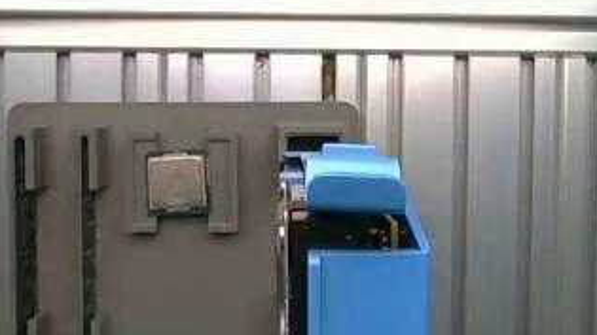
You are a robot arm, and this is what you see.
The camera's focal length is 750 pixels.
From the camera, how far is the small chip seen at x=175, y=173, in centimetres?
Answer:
43.1 centimetres.
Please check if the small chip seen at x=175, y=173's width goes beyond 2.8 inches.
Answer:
No.
